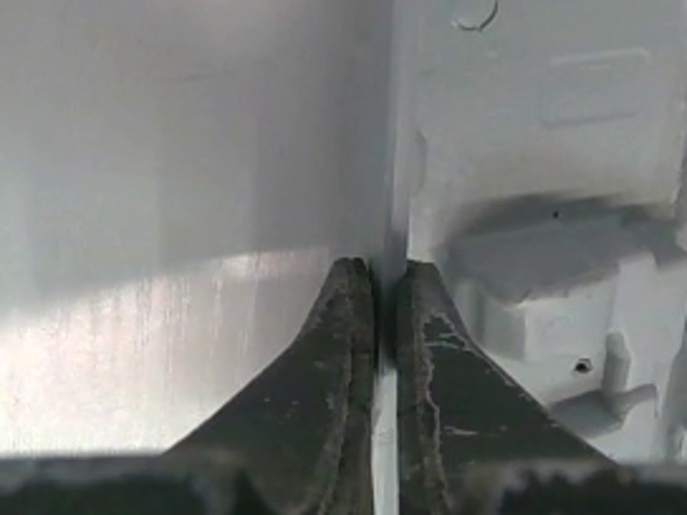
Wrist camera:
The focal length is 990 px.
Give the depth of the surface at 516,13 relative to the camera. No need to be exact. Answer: 15 cm
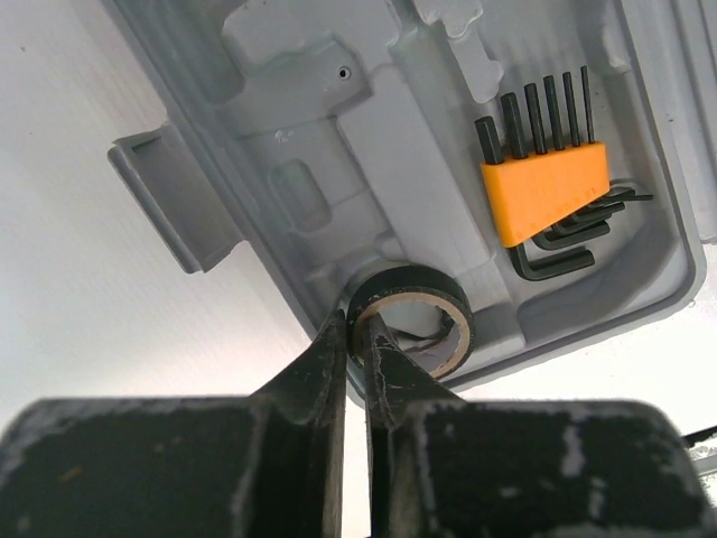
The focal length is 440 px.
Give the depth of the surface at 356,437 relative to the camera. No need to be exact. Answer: 19 cm
